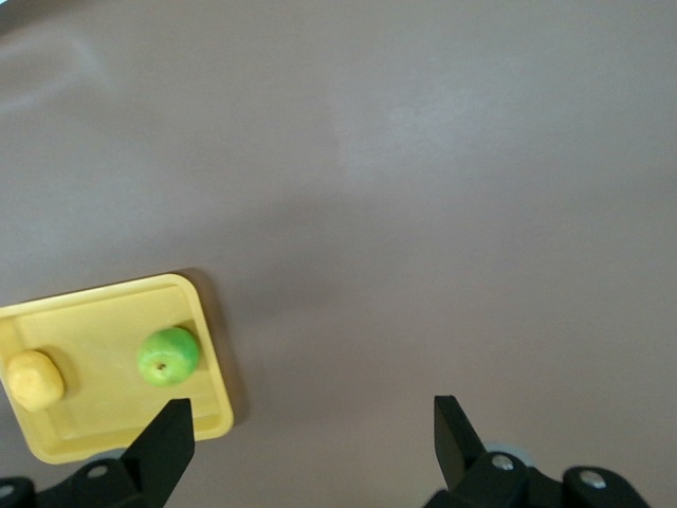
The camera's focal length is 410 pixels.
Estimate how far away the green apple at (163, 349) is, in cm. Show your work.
Real size ~ 7.6 cm
Opposite edges: (155, 332), (180, 382)
Apparent size = sqrt((180 - 155)**2 + (382 - 332)**2) = 56 px
Depth = focal length * real size / apparent size = 410 * 7.6 / 56 = 55.6 cm
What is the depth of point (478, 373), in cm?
61.4
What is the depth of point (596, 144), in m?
0.536
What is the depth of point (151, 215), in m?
0.582
